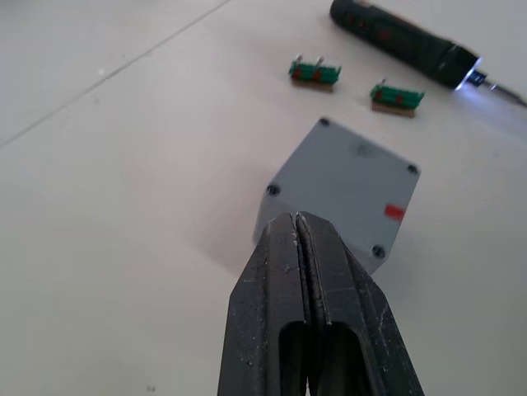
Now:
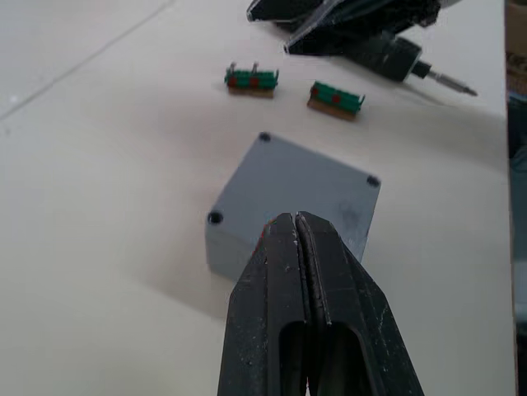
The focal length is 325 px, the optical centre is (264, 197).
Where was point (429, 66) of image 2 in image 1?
[484, 76]
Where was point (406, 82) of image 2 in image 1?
[460, 89]
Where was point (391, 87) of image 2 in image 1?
[446, 92]
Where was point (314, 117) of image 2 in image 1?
[370, 111]
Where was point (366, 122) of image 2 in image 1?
[420, 119]
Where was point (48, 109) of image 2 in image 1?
[129, 83]
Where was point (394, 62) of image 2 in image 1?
[449, 69]
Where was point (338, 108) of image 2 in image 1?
[394, 107]
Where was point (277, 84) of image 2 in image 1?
[337, 80]
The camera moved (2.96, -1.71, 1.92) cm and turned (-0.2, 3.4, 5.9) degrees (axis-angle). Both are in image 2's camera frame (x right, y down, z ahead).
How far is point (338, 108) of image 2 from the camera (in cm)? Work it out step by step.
In image 1: (394, 107)
Lens distortion: small
Without the rotation = (394, 107) rotated by (0.2, -3.4, -5.9) degrees = (363, 96)
Parallax in x = 363 − 338 = 25 px
Pixels from centre = 363 − 264 = 99 px
Depth = (focal length × move right − pixels from centre × move ahead) ÷ parallax = (325 × 2.96 − 99 × 1.92) ÷ 25 = (962 − 190.08) ÷ 25 = 771.92 ÷ 25 = 30.9 cm
